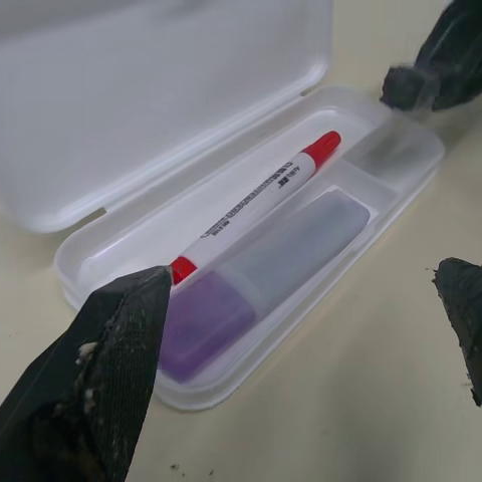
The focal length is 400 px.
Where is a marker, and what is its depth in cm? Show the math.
Pixel: (284, 183)
Endpoints: (246, 196), (262, 216)
Size in the image = sqrt((262 - 246)^2 + (216 - 196)^2) = 26 px
Real size: about 1.2 cm
Depth = focal length * real size / size in the image = 400 * 1.2 / 26 = 18.5 cm
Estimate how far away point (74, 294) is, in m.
0.16
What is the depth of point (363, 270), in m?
0.18
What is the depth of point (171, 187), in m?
0.20
